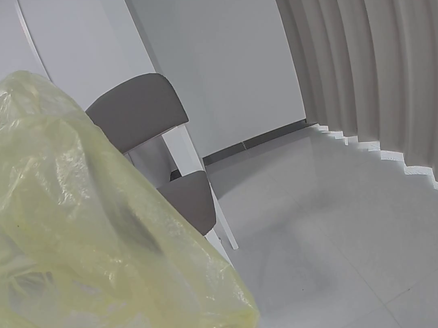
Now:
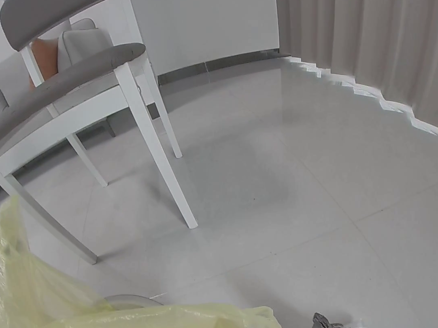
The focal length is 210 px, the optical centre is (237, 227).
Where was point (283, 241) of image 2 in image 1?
[328, 326]
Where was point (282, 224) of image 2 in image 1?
[327, 311]
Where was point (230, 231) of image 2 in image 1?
[286, 319]
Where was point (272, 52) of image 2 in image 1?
[301, 123]
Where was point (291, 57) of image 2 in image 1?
[319, 125]
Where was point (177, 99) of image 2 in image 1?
[223, 181]
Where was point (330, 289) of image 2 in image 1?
out of view
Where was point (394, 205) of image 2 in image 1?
[419, 282]
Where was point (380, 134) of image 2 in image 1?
[406, 207]
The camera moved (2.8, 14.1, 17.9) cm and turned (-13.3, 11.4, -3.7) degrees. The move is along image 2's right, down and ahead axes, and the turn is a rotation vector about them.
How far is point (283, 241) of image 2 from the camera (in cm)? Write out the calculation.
In image 1: (328, 326)
Lens distortion: too large to triangulate
Estimated depth ≈ 50.8 cm
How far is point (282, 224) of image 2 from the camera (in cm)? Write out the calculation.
In image 1: (327, 311)
Lens distortion: too large to triangulate
Estimated depth ≈ 53.7 cm
